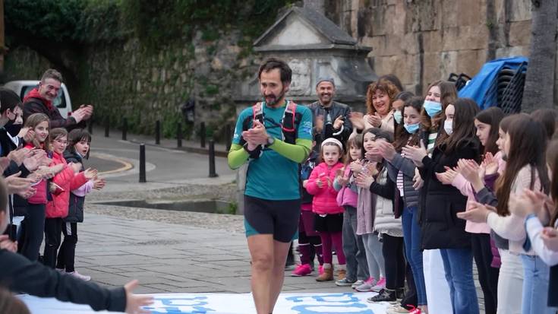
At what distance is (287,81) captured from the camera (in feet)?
24.9

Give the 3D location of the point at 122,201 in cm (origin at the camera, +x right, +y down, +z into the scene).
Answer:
(-248, 70, 1766)

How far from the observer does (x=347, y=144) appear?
9.72m

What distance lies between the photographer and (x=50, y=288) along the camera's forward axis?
425 centimetres

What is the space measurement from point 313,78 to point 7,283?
1069 centimetres

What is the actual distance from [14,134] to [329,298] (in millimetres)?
2852

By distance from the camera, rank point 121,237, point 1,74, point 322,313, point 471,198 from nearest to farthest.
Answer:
point 471,198 → point 322,313 → point 121,237 → point 1,74

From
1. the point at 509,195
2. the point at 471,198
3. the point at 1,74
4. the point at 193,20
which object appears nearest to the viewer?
the point at 509,195

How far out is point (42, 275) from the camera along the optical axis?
13.8 feet

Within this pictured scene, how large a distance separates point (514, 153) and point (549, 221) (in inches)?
32.6

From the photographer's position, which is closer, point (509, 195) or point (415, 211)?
point (509, 195)

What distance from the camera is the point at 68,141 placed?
10180 millimetres

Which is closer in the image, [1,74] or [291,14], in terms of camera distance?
[291,14]

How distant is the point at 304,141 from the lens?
7.50 metres

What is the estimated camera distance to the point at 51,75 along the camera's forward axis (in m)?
10.4

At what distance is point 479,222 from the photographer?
19.9ft

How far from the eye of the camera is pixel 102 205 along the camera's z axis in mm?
16828

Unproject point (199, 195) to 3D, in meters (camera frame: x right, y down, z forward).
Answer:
(-1.36, 0.65, 18.97)

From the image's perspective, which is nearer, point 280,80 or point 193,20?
point 280,80

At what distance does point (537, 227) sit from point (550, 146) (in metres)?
0.39

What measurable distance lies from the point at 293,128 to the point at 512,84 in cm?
755

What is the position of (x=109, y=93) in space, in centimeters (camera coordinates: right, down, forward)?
(-590, -219, 3884)

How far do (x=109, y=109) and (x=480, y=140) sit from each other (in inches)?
1279
